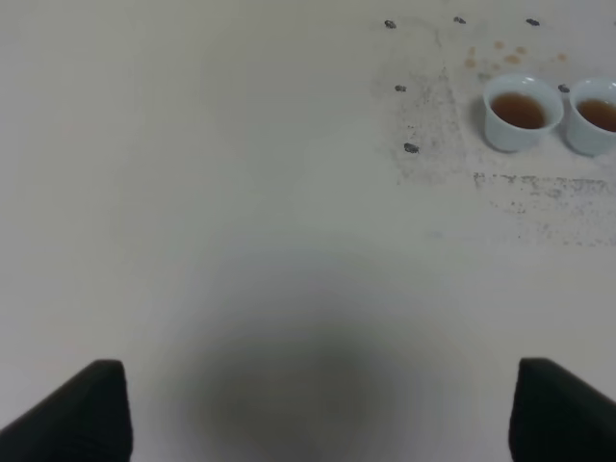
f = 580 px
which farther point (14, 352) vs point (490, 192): point (490, 192)
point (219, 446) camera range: 326 millimeters
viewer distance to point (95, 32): 508 millimeters
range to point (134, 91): 475 millimeters
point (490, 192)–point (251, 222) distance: 185 millimeters
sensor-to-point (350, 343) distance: 367 millimeters
